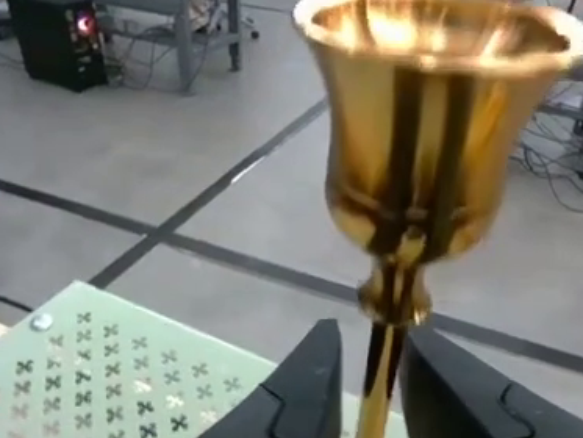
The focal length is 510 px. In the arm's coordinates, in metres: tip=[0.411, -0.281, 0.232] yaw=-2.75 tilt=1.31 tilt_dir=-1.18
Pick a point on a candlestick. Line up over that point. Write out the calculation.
Candlestick: at (435, 122)
Spot straight below the gripper: (380, 348)
Gap right in the image ≈ 0.002 m
Gap up in the image ≈ -0.018 m (measured parallel to the ground, though from here the point appears above the landing spot)
Image right, in the arm's axes = (cos(yaw), sin(yaw)) = (cos(-2.75), sin(-2.75)) = (-0.924, -0.382)
Image up, in the arm's axes = (-sin(yaw), cos(yaw)) = (0.382, -0.924)
Move = gap right × image right + gap up × image up = 0.002 × (-0.924, -0.382) + (-0.018) × (0.382, -0.924) = (-0.009, 0.016) m
New position = tip + move = (0.411, -0.281) + (-0.009, 0.016) = (0.402, -0.265) m
Distance to move = √((-0.009)² + 0.016²) = 0.018 m
Lined up before moving (within 0.02 m)? 0.018 < 0.02, so yes
